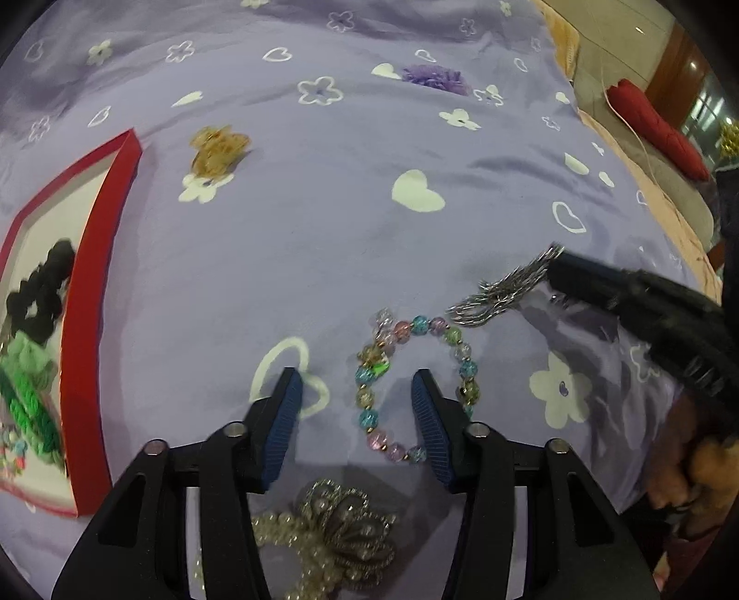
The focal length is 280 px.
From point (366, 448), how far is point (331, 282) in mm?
81

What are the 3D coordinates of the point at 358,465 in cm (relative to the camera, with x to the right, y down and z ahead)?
(0.1, 6.4, 10.1)

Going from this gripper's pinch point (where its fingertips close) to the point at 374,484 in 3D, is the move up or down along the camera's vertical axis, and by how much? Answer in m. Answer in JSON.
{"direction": "down", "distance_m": 0.037}

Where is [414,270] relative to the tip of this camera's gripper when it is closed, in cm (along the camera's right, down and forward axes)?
(3.1, -5.3, 2.1)

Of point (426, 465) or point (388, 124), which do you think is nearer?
point (426, 465)

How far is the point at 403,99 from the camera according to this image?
9.20 inches

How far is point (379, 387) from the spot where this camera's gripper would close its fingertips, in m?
0.015

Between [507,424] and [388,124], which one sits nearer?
[507,424]

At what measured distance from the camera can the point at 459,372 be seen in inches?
4.89

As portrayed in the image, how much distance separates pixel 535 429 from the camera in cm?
10.6

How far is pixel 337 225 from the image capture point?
160 millimetres

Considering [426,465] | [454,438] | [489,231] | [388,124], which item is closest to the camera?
[454,438]

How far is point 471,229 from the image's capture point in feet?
0.557

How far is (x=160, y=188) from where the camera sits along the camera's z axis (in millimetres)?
164

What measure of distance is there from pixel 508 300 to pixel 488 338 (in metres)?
0.028

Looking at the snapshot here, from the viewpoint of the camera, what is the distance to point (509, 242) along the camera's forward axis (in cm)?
16.8

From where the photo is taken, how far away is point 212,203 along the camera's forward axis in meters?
0.161

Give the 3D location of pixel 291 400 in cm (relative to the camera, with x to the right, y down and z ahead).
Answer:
(-2.4, 3.6, 10.1)

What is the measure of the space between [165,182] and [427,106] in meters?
0.255

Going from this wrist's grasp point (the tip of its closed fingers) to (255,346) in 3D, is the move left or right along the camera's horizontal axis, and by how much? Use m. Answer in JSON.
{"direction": "left", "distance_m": 0.046}

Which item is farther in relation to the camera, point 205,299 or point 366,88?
point 366,88

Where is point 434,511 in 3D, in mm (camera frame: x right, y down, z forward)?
(32, 85, 91)

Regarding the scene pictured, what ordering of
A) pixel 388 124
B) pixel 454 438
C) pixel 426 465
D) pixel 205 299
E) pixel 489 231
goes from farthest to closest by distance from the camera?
pixel 388 124, pixel 489 231, pixel 205 299, pixel 426 465, pixel 454 438

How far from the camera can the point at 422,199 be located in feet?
0.579

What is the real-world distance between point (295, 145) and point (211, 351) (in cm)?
15.8

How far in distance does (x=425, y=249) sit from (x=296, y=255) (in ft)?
0.237

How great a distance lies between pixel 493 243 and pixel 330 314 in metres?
0.114
